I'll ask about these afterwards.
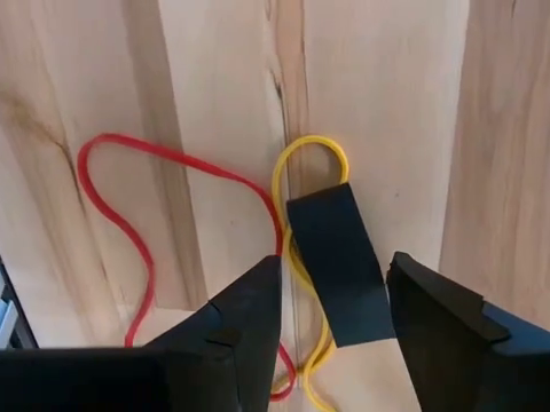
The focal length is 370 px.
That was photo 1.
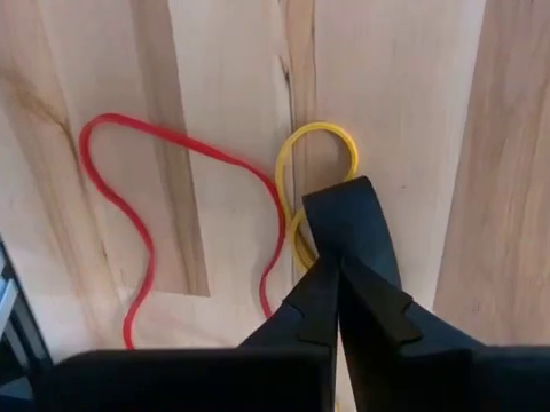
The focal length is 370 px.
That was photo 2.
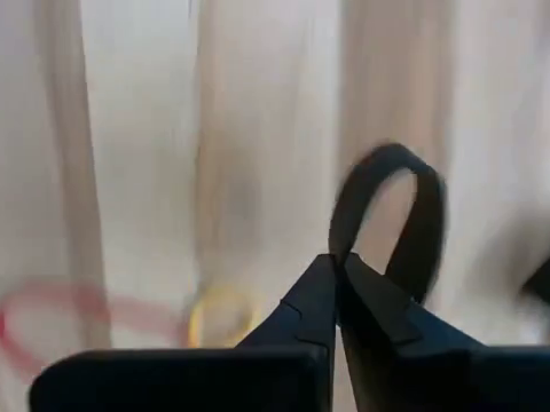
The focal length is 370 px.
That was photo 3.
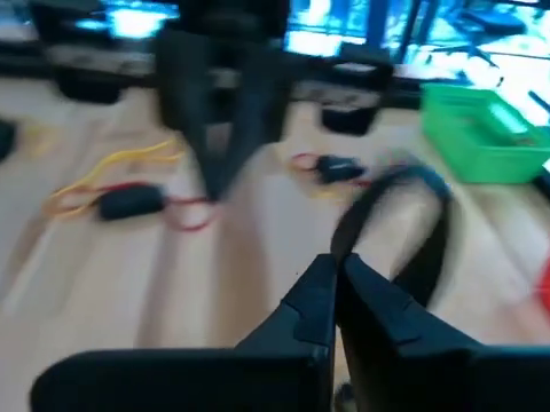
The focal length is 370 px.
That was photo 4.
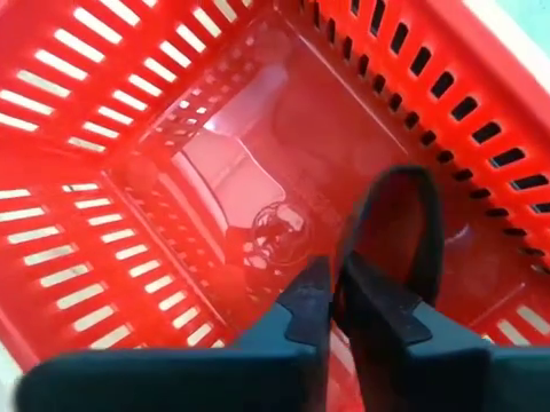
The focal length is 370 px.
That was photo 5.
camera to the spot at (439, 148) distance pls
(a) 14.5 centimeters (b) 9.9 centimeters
(b) 9.9 centimeters

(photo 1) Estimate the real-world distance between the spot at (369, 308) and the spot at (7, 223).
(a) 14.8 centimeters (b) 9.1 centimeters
(a) 14.8 centimeters

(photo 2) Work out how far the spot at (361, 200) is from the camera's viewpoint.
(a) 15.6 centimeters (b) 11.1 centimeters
(b) 11.1 centimeters

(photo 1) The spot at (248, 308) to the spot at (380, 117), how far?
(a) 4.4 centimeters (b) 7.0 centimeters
(b) 7.0 centimeters

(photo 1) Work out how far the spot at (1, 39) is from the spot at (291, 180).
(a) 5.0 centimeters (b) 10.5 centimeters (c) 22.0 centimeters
(b) 10.5 centimeters

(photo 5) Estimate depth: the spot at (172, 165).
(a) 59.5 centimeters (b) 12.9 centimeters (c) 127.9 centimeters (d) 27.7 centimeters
(b) 12.9 centimeters

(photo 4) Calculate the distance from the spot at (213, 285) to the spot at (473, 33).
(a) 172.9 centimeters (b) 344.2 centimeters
(b) 344.2 centimeters

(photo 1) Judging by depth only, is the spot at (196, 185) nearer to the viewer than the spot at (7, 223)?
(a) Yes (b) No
(a) Yes

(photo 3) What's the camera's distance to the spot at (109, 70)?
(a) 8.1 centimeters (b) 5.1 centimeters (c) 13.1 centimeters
(c) 13.1 centimeters

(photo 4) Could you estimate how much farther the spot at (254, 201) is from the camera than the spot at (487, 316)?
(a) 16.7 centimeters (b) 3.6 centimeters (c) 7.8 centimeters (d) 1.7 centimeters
(c) 7.8 centimeters

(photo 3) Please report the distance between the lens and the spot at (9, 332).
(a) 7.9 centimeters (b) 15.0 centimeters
(b) 15.0 centimeters

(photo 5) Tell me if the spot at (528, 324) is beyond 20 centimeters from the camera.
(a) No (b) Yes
(a) No

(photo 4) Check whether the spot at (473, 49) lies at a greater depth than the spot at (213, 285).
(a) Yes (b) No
(a) Yes

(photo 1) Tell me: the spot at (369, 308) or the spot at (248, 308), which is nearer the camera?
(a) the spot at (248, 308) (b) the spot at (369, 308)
(a) the spot at (248, 308)

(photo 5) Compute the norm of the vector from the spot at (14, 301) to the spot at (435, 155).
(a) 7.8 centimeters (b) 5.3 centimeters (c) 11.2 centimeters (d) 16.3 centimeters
(c) 11.2 centimeters

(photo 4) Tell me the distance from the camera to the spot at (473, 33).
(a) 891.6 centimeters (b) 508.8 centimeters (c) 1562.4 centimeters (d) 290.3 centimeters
(d) 290.3 centimeters

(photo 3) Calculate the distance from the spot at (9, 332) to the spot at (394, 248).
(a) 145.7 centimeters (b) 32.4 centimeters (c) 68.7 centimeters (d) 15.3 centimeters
(d) 15.3 centimeters

